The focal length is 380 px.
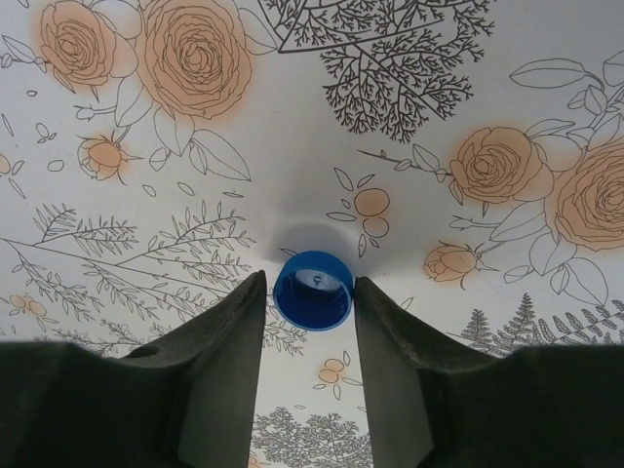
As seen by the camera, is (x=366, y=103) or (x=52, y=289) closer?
(x=366, y=103)

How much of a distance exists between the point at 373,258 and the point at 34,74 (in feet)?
0.46

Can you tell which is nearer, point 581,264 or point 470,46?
point 470,46

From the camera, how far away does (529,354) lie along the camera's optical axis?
3.4cm

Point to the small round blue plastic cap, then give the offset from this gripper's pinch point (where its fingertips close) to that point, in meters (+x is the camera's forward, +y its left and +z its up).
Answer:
[312,293], offset (0.012, -0.001, -0.007)

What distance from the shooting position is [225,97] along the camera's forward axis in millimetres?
130

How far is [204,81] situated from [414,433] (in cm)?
11.9

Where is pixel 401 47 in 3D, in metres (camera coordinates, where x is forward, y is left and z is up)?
(0.115, -0.026, 0.056)

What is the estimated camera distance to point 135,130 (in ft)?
0.46

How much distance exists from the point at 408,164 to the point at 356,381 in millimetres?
109

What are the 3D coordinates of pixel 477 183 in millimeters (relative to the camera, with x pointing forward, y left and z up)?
(131, -56, 17)

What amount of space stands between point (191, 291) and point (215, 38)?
104 mm

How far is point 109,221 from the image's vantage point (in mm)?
161

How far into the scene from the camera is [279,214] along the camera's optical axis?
148 mm

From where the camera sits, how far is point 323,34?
0.12 meters

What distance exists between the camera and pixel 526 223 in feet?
0.44

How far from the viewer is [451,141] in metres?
0.13

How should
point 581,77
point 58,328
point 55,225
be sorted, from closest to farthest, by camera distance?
point 581,77 → point 55,225 → point 58,328
